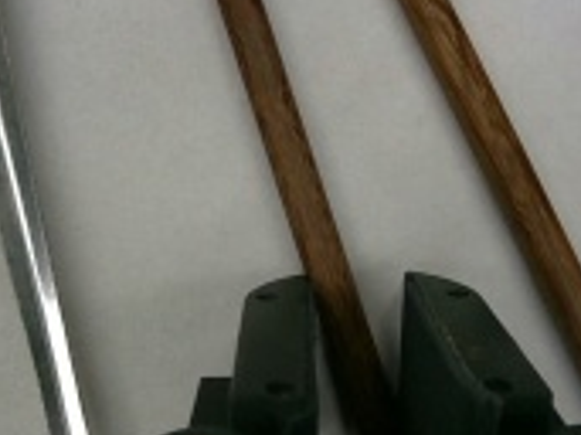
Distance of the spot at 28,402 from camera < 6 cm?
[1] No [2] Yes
[1] No

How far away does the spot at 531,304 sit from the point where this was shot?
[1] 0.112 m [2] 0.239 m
[1] 0.112 m

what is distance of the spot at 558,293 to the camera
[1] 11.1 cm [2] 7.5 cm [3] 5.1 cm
[1] 11.1 cm

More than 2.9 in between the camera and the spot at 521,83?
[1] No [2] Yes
[2] Yes

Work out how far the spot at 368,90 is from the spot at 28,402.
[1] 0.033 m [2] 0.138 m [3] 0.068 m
[3] 0.068 m

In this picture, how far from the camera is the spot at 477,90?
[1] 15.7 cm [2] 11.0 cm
[2] 11.0 cm

